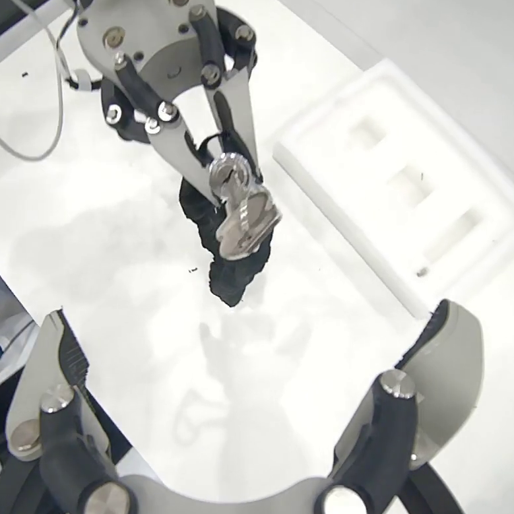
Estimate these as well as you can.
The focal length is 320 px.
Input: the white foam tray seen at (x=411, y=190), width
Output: I'd say 210 millimetres.
